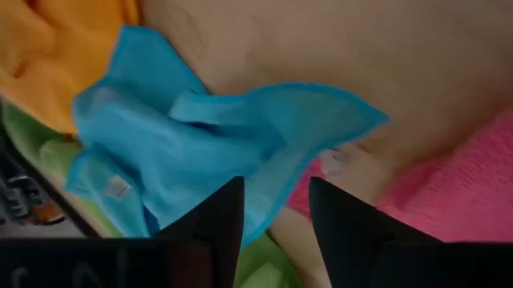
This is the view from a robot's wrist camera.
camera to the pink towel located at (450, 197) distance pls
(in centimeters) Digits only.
13.4

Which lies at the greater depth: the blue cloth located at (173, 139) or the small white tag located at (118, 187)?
small white tag

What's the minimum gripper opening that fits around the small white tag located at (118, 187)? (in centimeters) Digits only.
2.2

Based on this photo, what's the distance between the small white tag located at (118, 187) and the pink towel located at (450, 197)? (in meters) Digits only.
0.289

